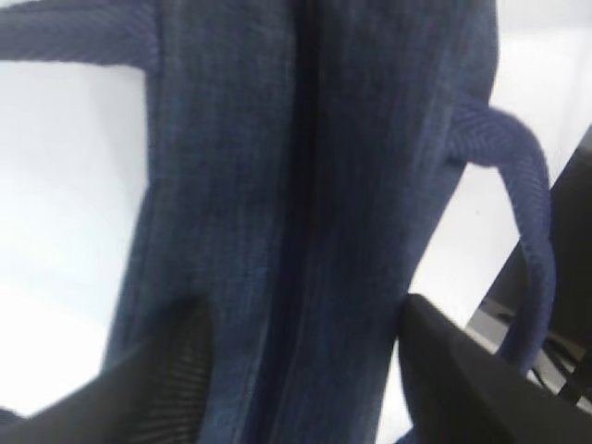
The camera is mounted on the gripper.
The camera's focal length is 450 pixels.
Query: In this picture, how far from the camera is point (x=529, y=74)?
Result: Point (x=529, y=74) appears at a camera distance of 0.29 m.
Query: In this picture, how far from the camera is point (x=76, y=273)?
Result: Point (x=76, y=273) appears at a camera distance of 0.32 m.
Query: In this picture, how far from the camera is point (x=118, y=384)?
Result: Point (x=118, y=384) appears at a camera distance of 0.08 m.
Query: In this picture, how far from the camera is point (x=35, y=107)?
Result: Point (x=35, y=107) appears at a camera distance of 0.29 m.
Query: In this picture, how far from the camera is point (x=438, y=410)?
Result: Point (x=438, y=410) appears at a camera distance of 0.09 m.
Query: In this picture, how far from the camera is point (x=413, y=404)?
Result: Point (x=413, y=404) appears at a camera distance of 0.11 m.
